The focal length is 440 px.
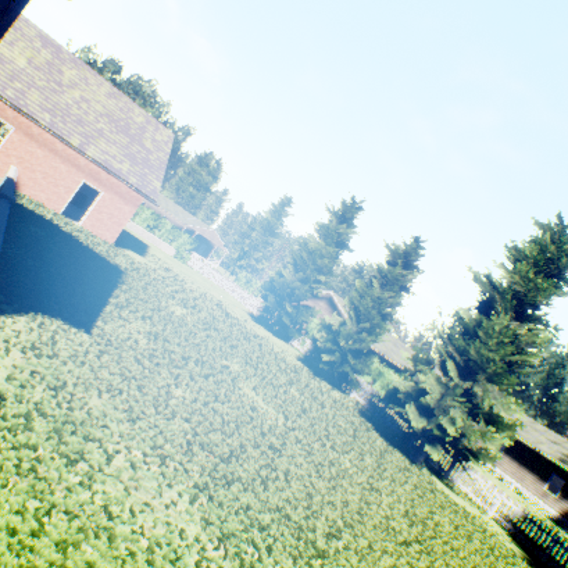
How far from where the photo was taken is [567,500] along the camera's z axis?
38.9 m

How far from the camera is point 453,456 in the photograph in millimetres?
22380

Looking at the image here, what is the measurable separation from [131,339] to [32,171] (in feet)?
47.5

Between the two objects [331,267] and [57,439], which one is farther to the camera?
[331,267]

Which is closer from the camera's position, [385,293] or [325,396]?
[325,396]

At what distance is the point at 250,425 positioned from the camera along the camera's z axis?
11.4m

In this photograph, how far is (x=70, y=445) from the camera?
604cm

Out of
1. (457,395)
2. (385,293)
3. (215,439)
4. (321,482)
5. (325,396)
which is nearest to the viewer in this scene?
(215,439)

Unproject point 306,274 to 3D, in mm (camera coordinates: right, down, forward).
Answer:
(1599, -902, 33885)

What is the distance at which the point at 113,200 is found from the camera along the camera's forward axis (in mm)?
23400

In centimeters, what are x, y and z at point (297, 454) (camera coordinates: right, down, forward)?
(31, 421, 1173)

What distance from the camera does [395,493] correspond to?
48.1 ft

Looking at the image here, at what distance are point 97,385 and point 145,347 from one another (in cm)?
380

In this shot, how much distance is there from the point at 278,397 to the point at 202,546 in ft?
33.4

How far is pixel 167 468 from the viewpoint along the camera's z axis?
23.6 feet

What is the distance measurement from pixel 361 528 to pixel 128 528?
20.5ft

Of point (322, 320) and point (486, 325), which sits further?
point (322, 320)

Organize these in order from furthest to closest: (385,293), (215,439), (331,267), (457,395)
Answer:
(331,267) > (385,293) > (457,395) > (215,439)

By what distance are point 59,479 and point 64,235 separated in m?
14.7

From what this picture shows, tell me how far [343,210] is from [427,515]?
23618 millimetres

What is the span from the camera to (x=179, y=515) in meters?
6.32

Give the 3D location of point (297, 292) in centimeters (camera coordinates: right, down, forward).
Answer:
(94, 45, 3324)

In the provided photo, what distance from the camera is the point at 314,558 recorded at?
7499mm
